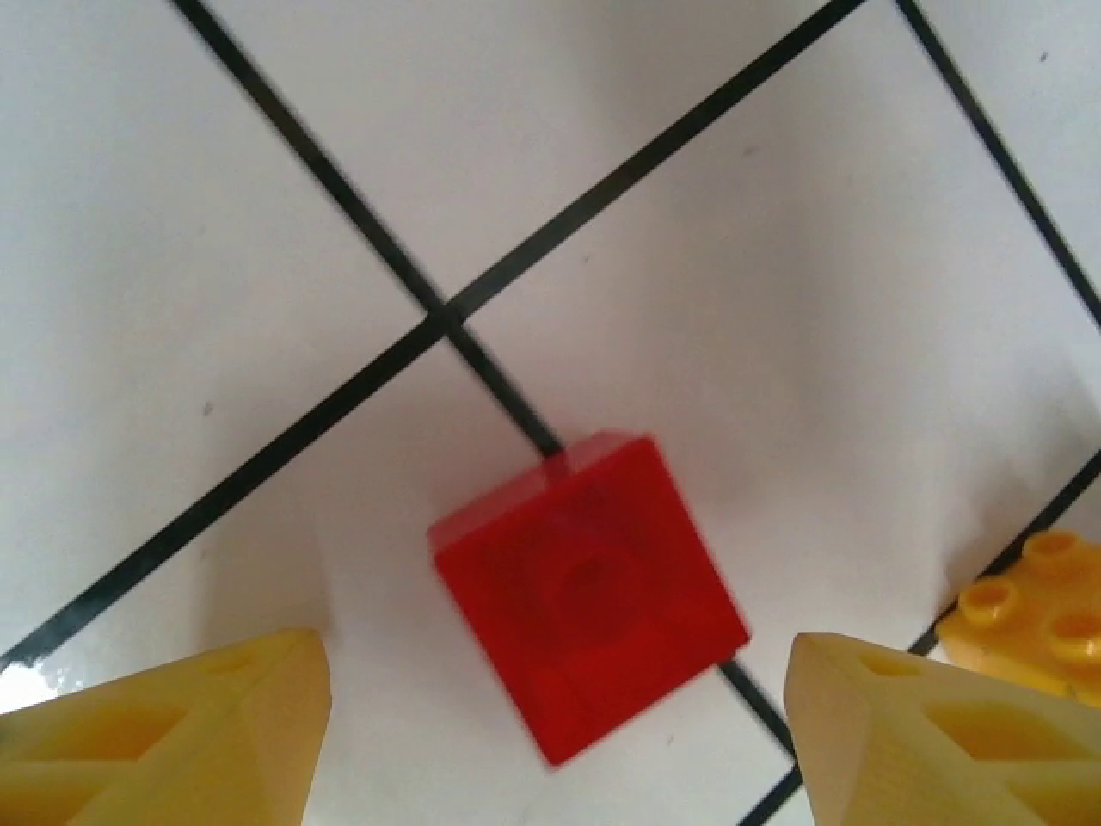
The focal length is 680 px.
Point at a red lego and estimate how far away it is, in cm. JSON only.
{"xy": [578, 572], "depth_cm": 8.9}
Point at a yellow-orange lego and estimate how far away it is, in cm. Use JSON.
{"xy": [1022, 627], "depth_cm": 11.1}
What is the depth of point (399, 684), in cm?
10.4
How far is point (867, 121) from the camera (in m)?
0.12
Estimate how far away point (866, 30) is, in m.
0.12
